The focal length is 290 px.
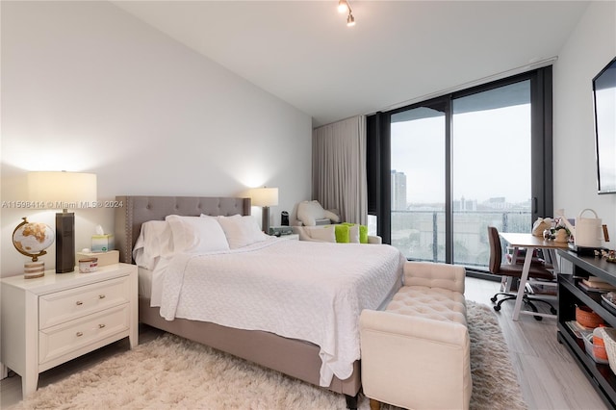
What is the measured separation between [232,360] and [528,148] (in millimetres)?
4356

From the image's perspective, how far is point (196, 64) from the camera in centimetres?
331

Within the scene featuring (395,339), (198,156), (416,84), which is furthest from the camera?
(416,84)

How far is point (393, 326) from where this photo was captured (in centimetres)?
143

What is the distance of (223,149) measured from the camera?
3680 millimetres

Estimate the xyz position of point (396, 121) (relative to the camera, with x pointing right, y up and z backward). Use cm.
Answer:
(161, 152, -522)

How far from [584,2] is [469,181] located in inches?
92.8

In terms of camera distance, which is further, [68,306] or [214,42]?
[214,42]

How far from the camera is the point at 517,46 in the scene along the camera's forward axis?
313 cm

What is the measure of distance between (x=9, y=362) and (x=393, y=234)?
16.2ft

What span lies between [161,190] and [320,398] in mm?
2418

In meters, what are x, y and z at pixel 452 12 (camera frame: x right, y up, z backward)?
(1.30, 1.74, -2.57)

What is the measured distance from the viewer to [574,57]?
288cm

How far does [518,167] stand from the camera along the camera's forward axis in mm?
3928

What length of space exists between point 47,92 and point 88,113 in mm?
273

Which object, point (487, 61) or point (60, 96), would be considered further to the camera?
point (487, 61)

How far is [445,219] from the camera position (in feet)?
14.9

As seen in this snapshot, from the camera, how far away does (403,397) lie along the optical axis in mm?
1415

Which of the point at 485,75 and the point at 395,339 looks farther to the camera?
the point at 485,75

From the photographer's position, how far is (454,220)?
177 inches

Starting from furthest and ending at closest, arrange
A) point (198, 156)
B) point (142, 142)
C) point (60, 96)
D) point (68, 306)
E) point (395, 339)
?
point (198, 156) → point (142, 142) → point (60, 96) → point (68, 306) → point (395, 339)

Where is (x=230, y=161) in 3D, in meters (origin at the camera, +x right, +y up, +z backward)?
(-1.03, 0.58, -3.78)

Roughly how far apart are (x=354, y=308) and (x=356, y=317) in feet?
0.15
